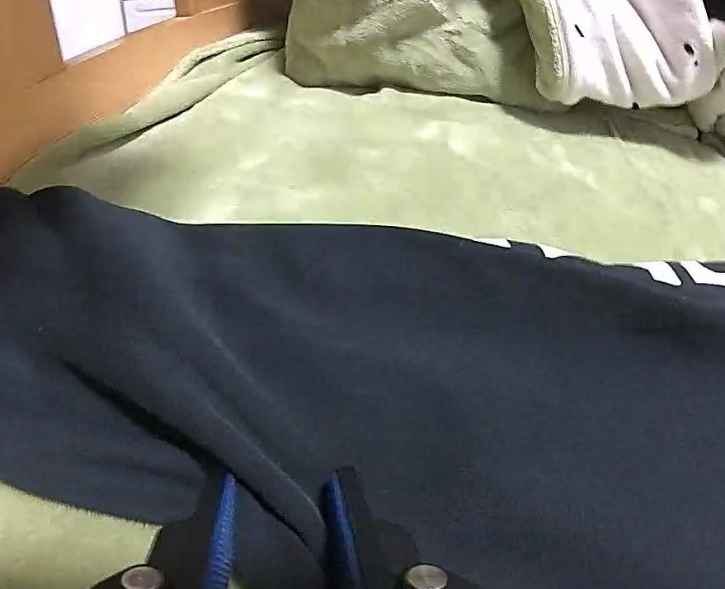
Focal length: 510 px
Q: Determine whether the point at (442,261) is positioned at a distance of less than 90 millimetres from the camera. Yes or no?
A: no
Q: So how far away from us is the point at (578,462) in this picture?
A: 128 millimetres
Q: Can you tell how far the point at (652,193) is from the camera?
A: 287 millimetres
Q: What depth does the camera see the point at (249,301) at?
A: 157 millimetres
Q: Say the depth of the point at (448,303).
A: 163 millimetres
